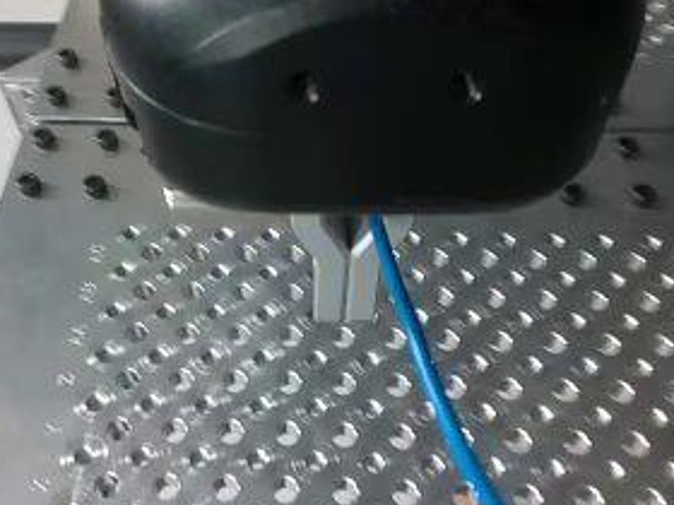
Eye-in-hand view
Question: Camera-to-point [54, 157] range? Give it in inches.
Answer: 13.2

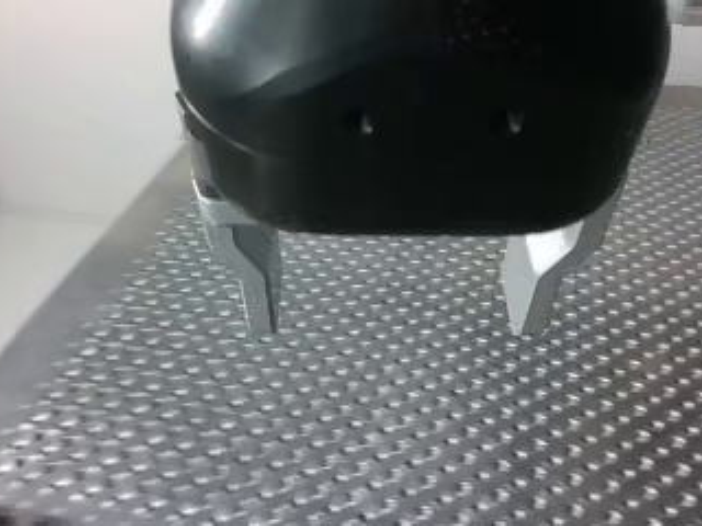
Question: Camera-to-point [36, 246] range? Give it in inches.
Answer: 70.7

